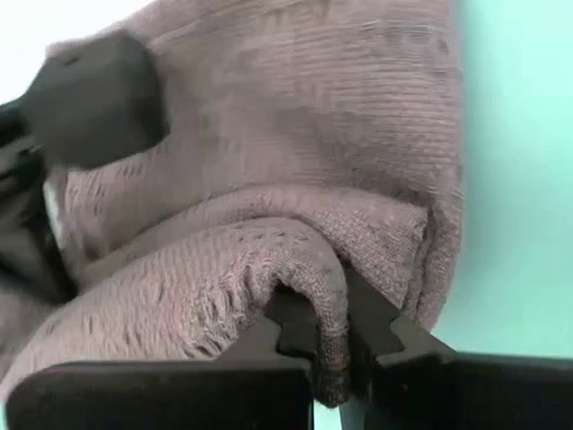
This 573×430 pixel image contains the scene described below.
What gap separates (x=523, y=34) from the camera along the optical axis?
0.14 meters

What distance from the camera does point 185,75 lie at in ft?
0.51

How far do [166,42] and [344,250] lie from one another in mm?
114

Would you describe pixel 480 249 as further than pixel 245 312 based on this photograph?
Yes

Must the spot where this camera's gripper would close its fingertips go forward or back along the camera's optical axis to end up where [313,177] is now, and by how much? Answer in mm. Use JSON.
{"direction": "forward", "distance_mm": 35}

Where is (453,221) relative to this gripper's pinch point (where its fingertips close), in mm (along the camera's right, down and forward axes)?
(46, -17, 15)

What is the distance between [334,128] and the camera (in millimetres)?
138

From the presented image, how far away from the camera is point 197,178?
0.16 metres

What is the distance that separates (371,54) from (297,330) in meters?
0.10

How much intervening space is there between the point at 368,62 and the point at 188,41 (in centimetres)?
7.3

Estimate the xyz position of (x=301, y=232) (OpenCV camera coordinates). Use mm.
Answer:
(4, 5, 102)

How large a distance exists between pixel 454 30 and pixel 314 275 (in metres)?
0.10

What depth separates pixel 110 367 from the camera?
0.112ft

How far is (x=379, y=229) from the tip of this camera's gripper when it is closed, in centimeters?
2.4

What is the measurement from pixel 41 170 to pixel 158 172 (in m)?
0.04

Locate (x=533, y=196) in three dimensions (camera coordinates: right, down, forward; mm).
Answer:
(89, -7, 141)

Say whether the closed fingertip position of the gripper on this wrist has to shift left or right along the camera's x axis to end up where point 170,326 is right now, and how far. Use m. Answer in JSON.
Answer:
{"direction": "left", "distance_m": 0.038}

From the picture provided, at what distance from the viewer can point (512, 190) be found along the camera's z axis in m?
0.14

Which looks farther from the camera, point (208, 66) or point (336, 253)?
point (208, 66)

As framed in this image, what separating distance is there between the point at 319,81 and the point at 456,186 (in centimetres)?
5.9

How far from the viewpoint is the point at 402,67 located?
0.423ft

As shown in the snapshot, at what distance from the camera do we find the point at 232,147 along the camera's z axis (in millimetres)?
154

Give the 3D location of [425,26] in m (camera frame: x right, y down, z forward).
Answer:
(0.046, -0.062, 0.128)

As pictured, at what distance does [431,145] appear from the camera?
0.13 m
